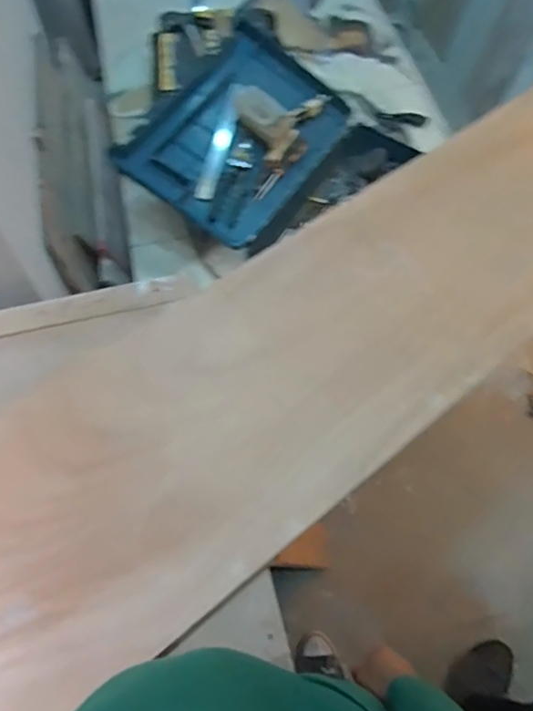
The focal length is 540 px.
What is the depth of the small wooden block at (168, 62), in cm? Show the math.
Endpoints: (166, 32), (167, 92)
Physical size ≈ 14.5 cm
Size in pixels = √((167 − 166)² + (92 − 32)²) = 60 px
Distance from the camera = focal length × physical size ÷ size in pixels = 540 × 14.5 ÷ 60 = 130.5 cm
